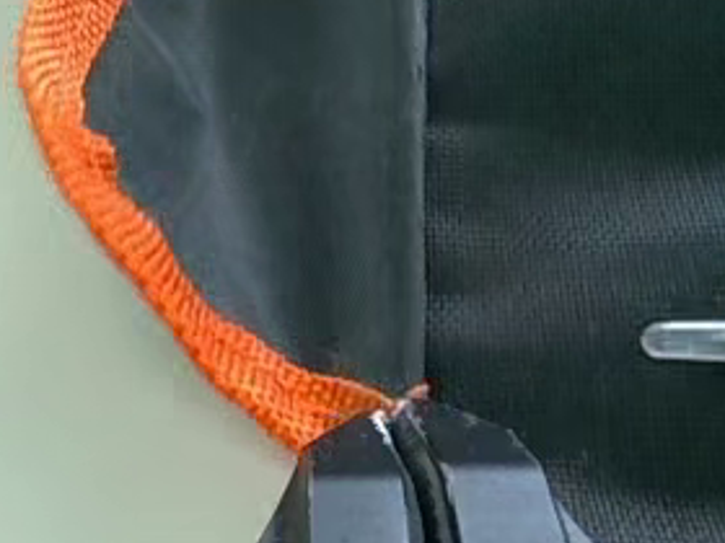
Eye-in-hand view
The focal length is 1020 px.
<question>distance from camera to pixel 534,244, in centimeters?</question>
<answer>11.6 centimeters</answer>
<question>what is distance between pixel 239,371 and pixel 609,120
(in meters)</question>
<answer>0.054 meters</answer>
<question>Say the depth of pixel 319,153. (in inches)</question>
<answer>5.1 inches</answer>
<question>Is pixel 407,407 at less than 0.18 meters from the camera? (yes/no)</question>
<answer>Yes</answer>
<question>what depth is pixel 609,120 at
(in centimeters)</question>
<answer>12.4 centimeters</answer>
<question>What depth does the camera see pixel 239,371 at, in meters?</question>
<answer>0.104 meters</answer>
